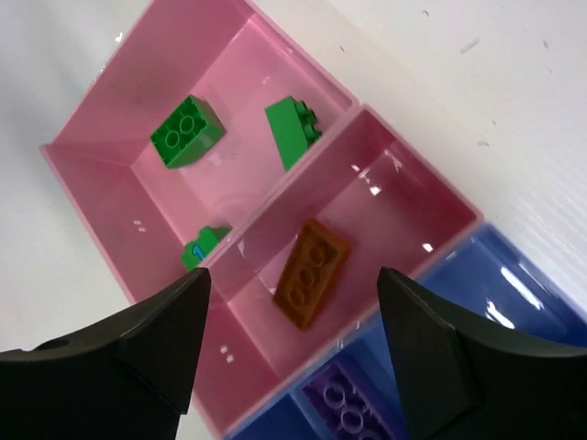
1. How far is the surface at (80, 207) from the surface at (123, 318)?
They're about 16.8 cm apart.
2. Give me the range from the camera to the surface at (80, 207).
It's 22.8 cm away.
3. Compute the depth of the surface at (331, 338) in camera coordinates.
Roughly 23.1 cm from the viewpoint.
4. Can you measure the surface at (403, 145) to the surface at (376, 82)?
Close to 9.7 cm.
5. How far does the camera sit from the surface at (526, 77)?
About 20.5 cm.
6. Report the point-to-point distance between the surface at (526, 77) and the surface at (435, 286).
13.2 cm or so.
